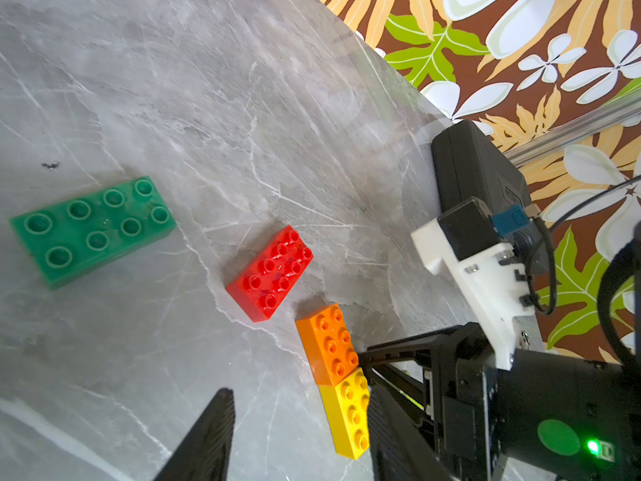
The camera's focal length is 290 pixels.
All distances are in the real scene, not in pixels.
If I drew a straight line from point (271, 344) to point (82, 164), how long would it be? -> 0.157 m
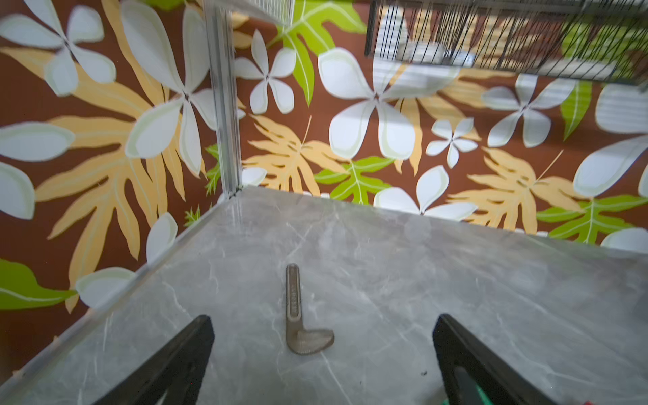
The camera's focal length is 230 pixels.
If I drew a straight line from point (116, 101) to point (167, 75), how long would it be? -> 0.099 m
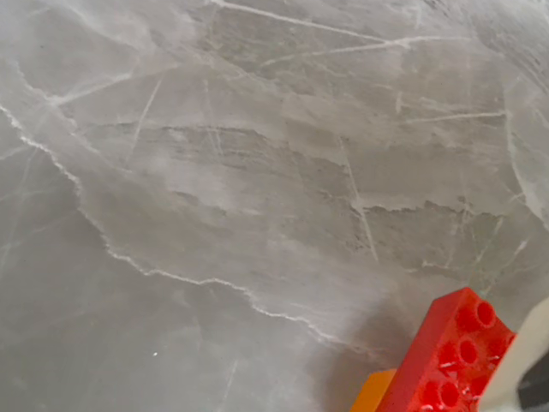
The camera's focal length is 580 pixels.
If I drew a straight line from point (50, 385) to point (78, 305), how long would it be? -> 0.023 m
